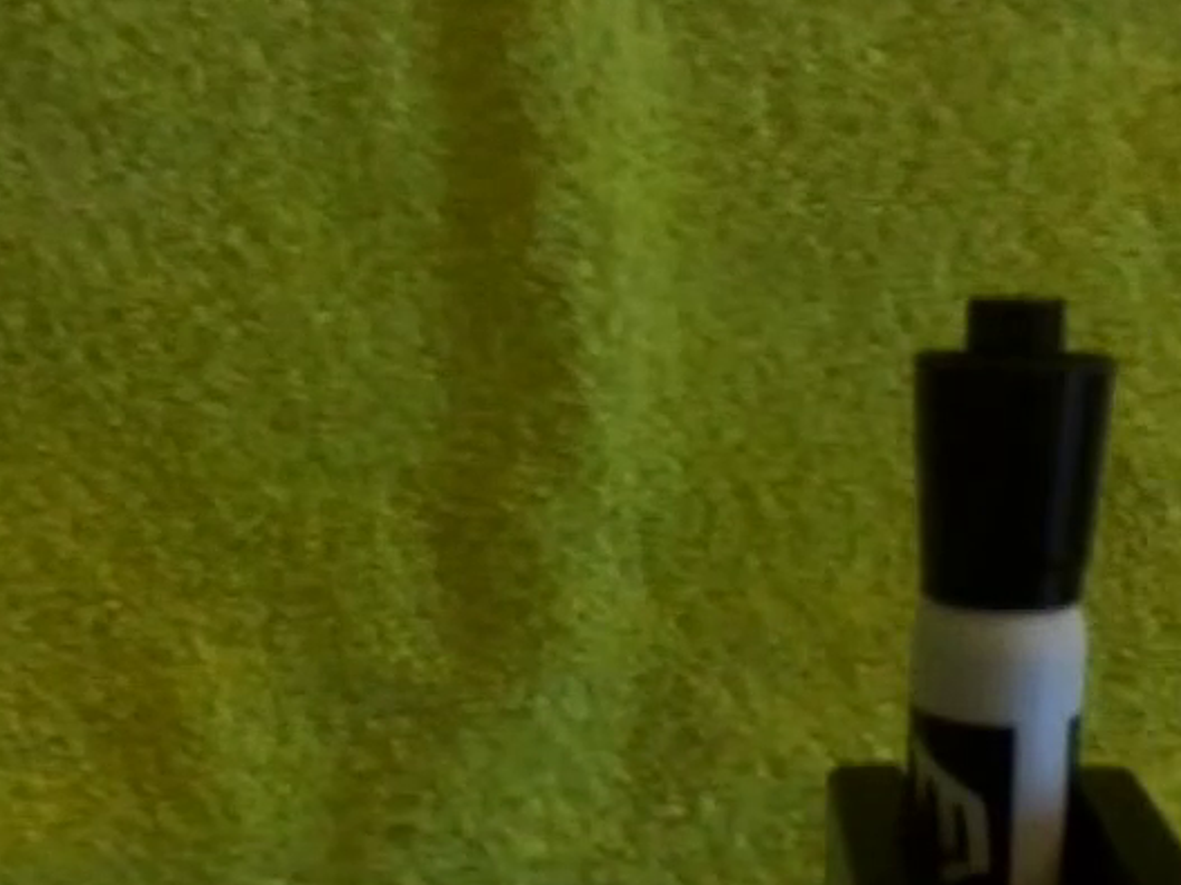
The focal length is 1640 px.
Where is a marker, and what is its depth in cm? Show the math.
Pixel: (1014, 390)
Endpoints: (910, 686), (1080, 699)
Span in pixels = √((1080 − 910)² + (699 − 686)²) = 170 px
True span ≈ 1.6 cm
Distance = focal length × true span ÷ span in pixels = 1640 × 1.6 ÷ 170 = 15.4 cm
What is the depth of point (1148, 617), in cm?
23.2
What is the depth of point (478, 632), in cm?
22.9
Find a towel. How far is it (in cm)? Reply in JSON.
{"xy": [238, 256], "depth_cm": 22.2}
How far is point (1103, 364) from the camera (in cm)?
14.4
